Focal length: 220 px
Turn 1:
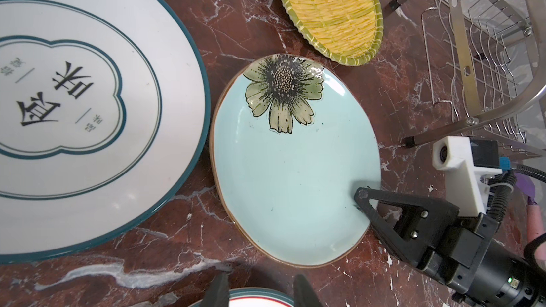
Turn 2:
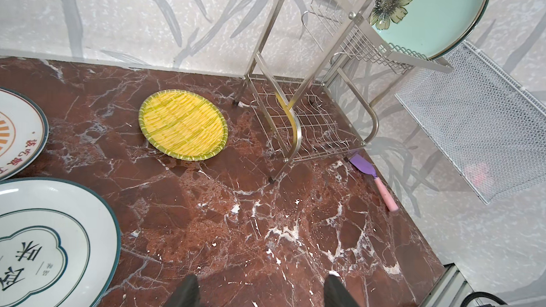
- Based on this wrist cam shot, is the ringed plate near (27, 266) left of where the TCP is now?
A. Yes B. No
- A.
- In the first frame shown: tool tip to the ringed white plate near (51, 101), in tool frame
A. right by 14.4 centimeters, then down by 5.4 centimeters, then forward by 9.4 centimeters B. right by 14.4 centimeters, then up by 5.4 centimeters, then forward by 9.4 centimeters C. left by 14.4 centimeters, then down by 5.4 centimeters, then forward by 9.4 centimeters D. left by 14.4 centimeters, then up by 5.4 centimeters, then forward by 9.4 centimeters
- D.
